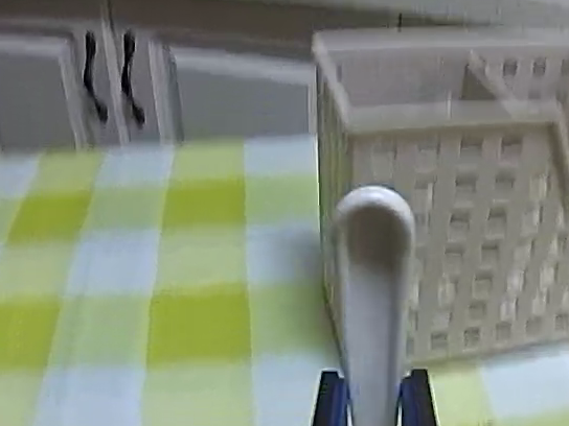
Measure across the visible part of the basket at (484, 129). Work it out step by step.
True size ≈ 16.3 cm
Edges: (478, 29), (489, 354)
Size in the image = √((489 - 478)² + (354 - 29)²) = 325 px
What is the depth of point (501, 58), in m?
0.310
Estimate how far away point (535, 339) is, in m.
0.331
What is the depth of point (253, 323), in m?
0.347
